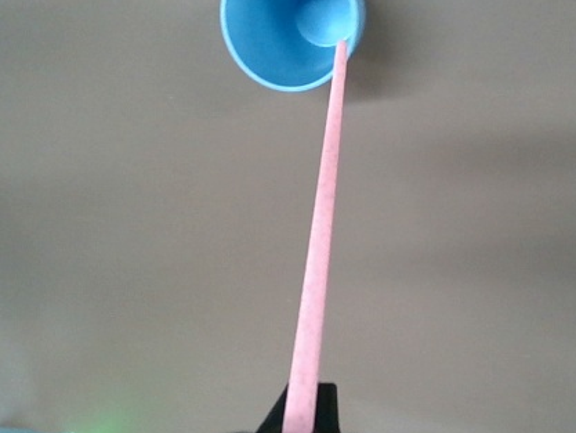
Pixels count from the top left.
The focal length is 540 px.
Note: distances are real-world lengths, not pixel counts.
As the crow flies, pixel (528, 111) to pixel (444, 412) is 11.6 inches.
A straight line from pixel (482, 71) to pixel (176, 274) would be 12.8 inches long.
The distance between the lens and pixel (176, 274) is 20.4 inches.
